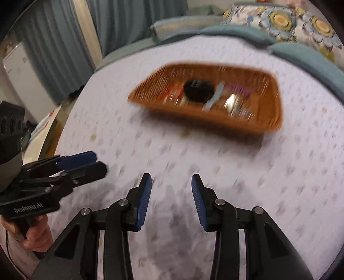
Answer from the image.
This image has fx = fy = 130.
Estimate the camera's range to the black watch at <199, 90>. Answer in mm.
227 millimeters.

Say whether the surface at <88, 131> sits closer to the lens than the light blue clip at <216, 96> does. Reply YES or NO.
NO.

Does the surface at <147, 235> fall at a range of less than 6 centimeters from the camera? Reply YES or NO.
NO.

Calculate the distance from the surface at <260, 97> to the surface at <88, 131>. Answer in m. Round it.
0.43 meters.

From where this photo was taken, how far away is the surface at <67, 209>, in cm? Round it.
17 centimeters.

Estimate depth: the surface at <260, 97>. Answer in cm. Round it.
23 centimeters.

